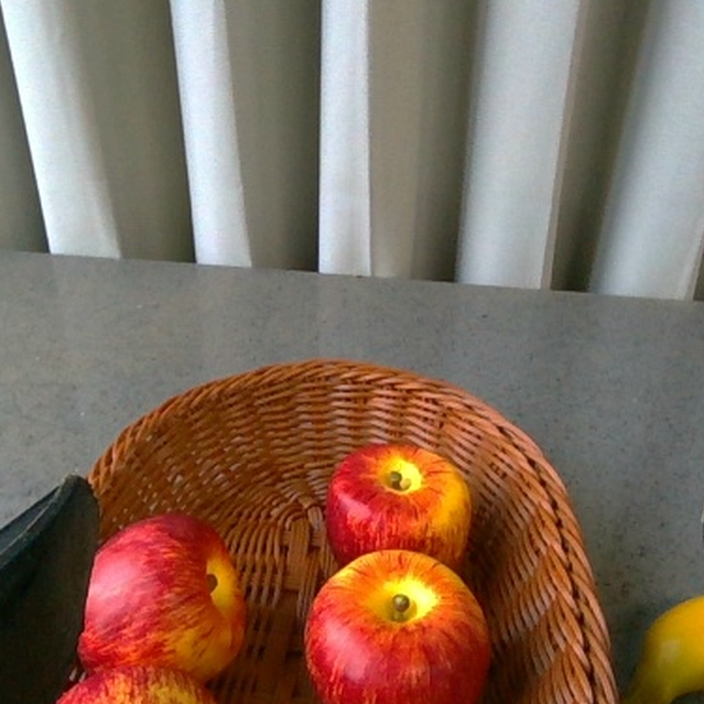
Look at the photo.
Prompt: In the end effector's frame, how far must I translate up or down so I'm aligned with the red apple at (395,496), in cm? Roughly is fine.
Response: Down by 16 cm.

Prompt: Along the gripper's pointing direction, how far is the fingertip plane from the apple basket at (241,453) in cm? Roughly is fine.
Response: 27 cm.

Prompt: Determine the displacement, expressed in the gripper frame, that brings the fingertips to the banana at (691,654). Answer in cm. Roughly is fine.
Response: Right by 15 cm, down by 21 cm and forward by 14 cm.

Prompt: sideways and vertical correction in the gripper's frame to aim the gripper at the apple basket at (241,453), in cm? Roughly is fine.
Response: Left by 6 cm and down by 20 cm.

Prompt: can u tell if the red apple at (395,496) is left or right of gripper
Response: Right.

